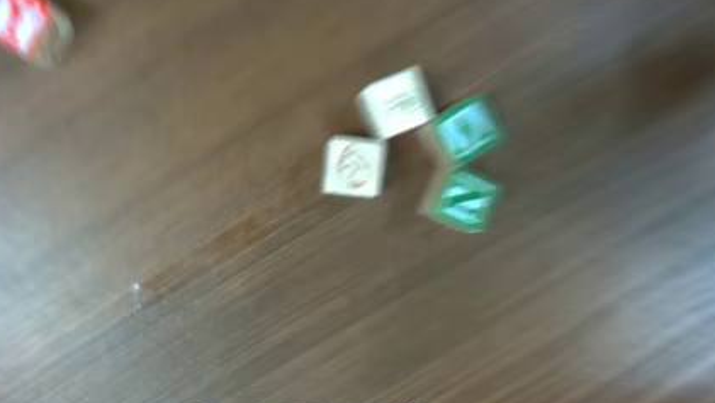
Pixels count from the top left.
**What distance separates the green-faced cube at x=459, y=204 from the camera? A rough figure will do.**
30cm.

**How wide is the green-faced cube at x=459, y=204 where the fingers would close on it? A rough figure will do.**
3cm.

